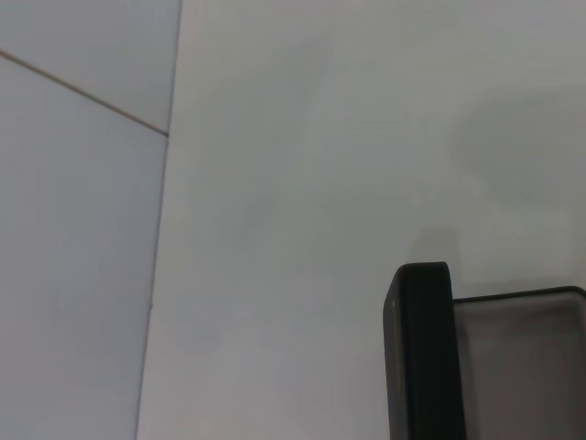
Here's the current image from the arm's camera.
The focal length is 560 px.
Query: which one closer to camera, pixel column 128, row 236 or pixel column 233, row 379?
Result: pixel column 233, row 379
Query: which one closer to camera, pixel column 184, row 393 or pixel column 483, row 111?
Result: pixel column 483, row 111
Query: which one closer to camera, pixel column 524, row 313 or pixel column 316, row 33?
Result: pixel column 524, row 313
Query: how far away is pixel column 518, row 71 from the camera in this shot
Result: approximately 0.289 m
